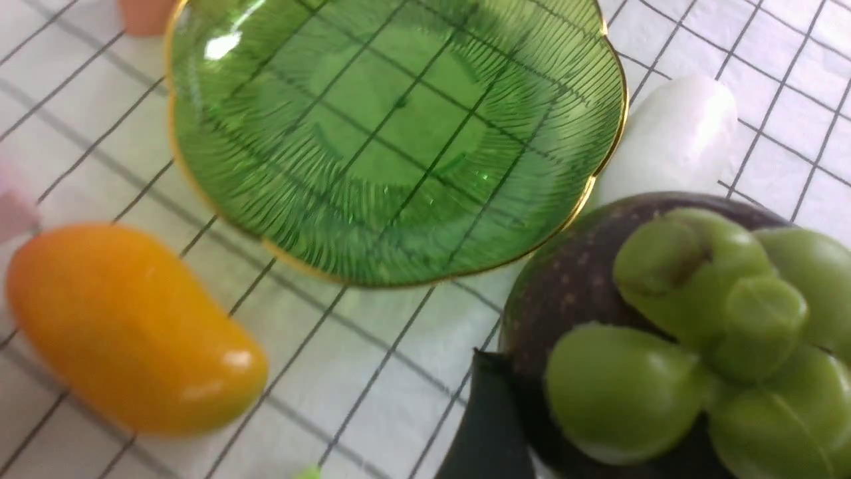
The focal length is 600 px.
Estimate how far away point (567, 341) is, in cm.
9.2
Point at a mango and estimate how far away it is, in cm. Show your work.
Pixel: (125, 326)
Endpoints: (41, 233), (218, 427)
Apparent size = sqrt((218 - 41)^2 + (427 - 233)^2) = 263 px
Physical size ≈ 12.4 cm
Distance from the camera = focal length * physical size / apparent size = 600 * 12.4 / 263 = 28.3 cm
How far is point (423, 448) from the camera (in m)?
0.30
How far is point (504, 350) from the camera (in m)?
0.11
